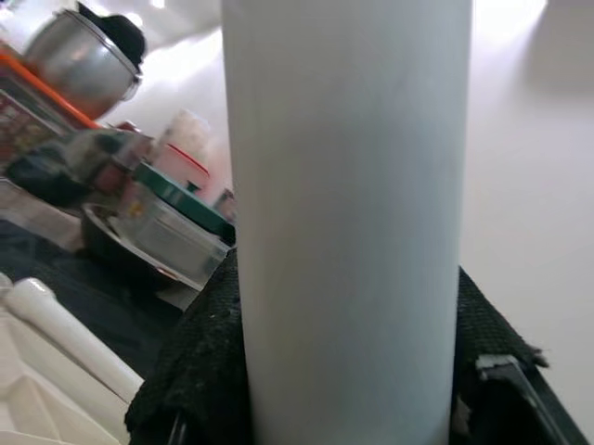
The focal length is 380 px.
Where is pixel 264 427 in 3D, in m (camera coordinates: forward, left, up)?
(0.061, 0.006, -0.033)

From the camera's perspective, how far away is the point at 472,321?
0.064 meters

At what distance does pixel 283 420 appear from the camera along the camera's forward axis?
5.9 cm

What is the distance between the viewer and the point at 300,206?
59 millimetres

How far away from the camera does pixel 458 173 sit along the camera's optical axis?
6.2 cm

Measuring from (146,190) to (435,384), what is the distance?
1.061 meters

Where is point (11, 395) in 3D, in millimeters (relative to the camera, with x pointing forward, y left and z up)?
(386, 298, -178)

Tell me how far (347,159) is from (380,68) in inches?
0.57

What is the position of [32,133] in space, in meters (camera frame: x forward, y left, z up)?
(1.061, 0.764, 0.251)

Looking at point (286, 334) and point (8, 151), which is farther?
point (8, 151)

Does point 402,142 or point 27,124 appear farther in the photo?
point 27,124

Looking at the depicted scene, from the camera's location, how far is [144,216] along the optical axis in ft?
3.190

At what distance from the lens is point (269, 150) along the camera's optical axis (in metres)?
0.061

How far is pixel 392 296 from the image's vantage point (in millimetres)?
57

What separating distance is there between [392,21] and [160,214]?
974mm

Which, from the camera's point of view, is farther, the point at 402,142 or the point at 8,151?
the point at 8,151

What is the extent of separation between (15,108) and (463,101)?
1294mm

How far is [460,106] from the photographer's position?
0.062 metres

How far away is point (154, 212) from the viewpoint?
3.128 feet

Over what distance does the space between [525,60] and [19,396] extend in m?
1.050
